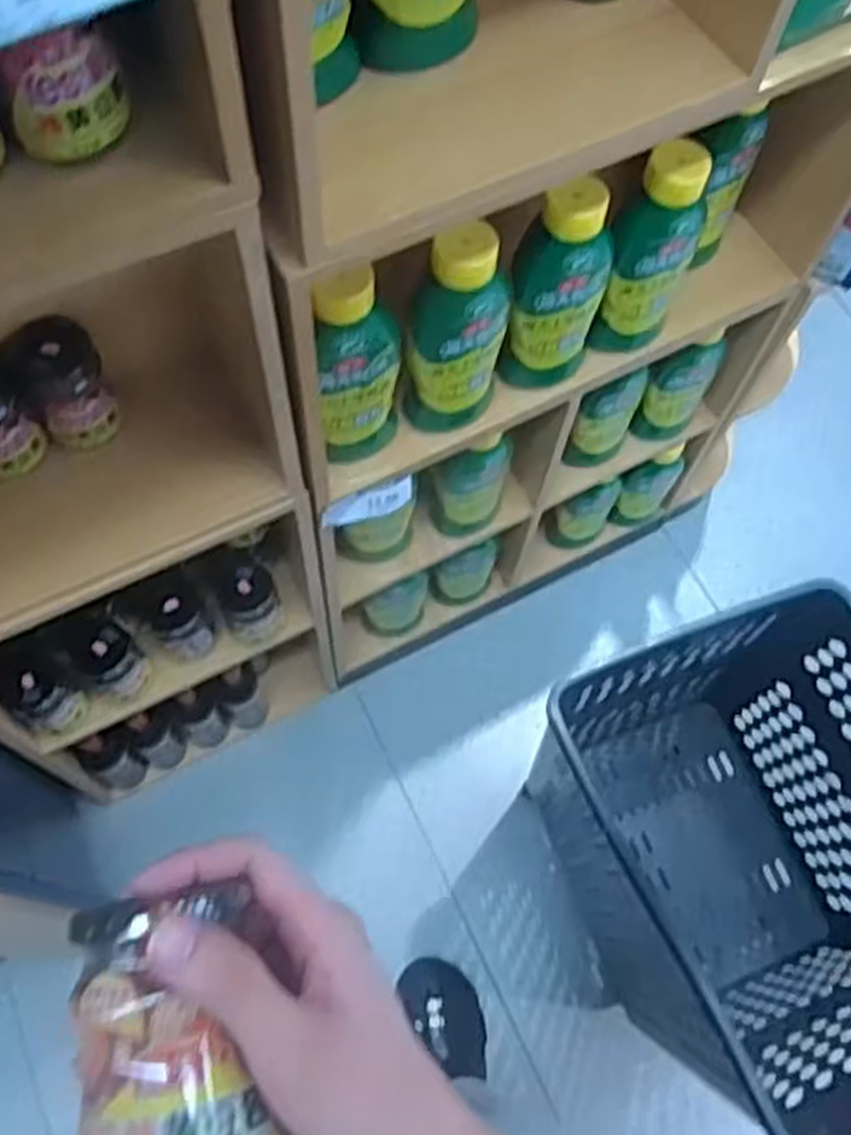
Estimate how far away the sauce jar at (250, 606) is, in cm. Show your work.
Edges: (251, 560), (251, 643)
Actual span ≈ 10.0 cm
Span in the image = 643 - 560 = 83 px
Focal length ≈ 940 px
Distance from the camera = focal length * actual span / span in the image = 940 * 10.0 / 83 = 113.3 cm
